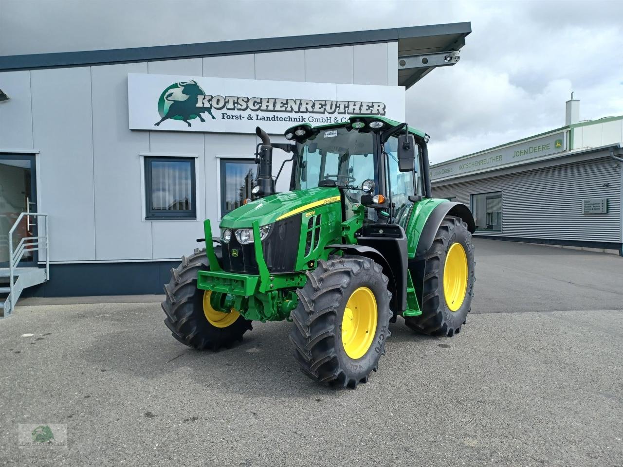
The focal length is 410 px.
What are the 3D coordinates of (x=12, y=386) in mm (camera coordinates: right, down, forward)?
(-2745, 1403, 3793)

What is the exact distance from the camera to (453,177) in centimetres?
2216

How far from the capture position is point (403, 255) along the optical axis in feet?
14.3

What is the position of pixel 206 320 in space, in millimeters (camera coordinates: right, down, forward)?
(-1136, 937, 4449)

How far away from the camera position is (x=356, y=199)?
461 cm

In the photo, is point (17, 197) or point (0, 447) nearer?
point (0, 447)

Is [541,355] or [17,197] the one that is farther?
[17,197]

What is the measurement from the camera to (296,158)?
5168 mm

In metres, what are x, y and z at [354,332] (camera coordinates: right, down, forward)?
(0.41, 0.95, 3.94)

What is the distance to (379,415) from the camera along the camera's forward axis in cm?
320

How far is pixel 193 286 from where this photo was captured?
4285 mm

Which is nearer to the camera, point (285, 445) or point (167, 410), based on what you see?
point (285, 445)

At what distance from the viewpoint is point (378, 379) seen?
3.92 metres

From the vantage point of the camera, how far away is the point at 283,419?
10.3 ft

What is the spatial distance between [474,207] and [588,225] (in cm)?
705

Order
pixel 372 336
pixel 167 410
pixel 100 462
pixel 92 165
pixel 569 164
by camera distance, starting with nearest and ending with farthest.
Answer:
pixel 100 462 < pixel 167 410 < pixel 372 336 < pixel 92 165 < pixel 569 164

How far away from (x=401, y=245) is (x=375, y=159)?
986 mm

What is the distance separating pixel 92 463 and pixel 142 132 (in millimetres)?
6783

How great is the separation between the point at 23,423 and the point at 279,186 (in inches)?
163

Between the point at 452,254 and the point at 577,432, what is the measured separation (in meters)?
2.99

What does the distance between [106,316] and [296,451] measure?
4942 mm

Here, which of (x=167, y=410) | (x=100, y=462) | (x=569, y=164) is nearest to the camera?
(x=100, y=462)

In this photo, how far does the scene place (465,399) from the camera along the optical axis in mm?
3467
